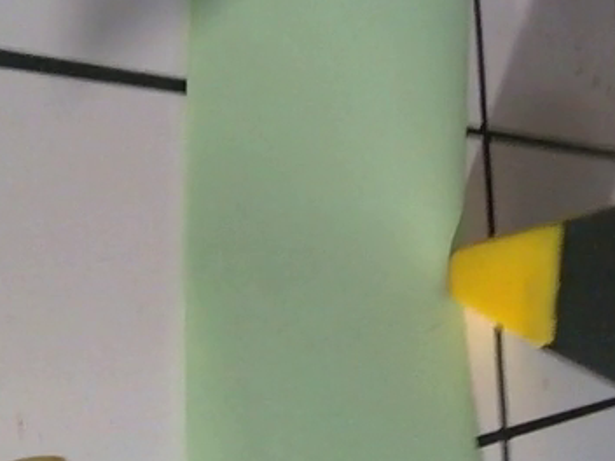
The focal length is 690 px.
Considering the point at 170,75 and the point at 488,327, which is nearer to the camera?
the point at 170,75

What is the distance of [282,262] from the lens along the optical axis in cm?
17.6

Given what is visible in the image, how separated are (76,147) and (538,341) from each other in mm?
127

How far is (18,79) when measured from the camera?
0.462ft

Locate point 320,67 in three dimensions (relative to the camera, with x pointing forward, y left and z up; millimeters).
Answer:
(190, -4, 45)

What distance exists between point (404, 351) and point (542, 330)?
3.9 cm

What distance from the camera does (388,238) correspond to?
0.200 meters

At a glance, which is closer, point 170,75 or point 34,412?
point 34,412

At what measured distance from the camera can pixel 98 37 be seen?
0.152m

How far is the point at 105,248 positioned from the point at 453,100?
0.412 ft

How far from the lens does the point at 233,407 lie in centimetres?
16.3

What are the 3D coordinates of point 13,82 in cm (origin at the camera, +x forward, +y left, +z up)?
(14.0, 5.9, 2.9)

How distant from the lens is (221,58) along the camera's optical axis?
17.0 cm

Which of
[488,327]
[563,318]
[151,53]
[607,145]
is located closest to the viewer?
[151,53]

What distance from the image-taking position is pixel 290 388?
0.571ft

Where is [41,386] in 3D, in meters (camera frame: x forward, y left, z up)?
(0.138, 0.053, -0.031)

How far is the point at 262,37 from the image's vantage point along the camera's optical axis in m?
0.179

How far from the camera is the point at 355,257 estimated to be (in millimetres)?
191

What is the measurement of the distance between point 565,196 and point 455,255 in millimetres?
73

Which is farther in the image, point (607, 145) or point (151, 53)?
point (607, 145)

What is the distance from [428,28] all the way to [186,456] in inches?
5.78

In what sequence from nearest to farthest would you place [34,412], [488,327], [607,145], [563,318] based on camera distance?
1. [34,412]
2. [563,318]
3. [488,327]
4. [607,145]
